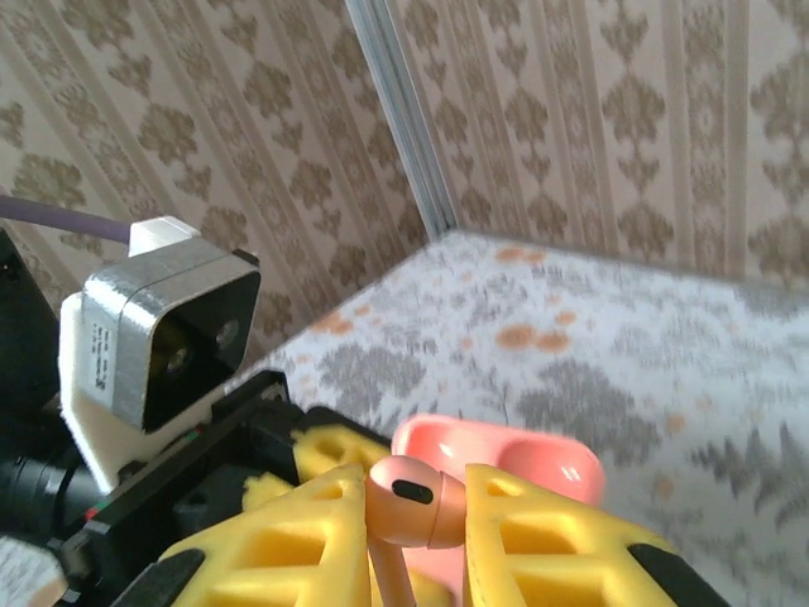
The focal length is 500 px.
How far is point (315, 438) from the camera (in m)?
0.165
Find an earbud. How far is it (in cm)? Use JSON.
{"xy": [413, 502], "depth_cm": 8.2}
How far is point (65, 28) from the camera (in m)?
0.517
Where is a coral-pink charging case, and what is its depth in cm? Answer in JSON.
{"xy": [448, 443], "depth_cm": 14.6}
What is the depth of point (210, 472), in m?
0.154
